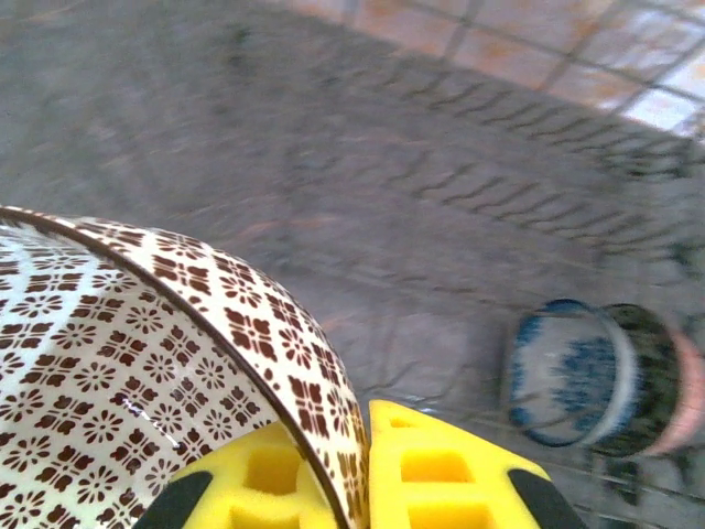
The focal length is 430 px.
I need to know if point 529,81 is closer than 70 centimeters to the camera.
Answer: yes
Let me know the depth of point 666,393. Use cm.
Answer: about 29.7 centimeters
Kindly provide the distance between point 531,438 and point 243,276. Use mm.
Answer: about 393 millimeters
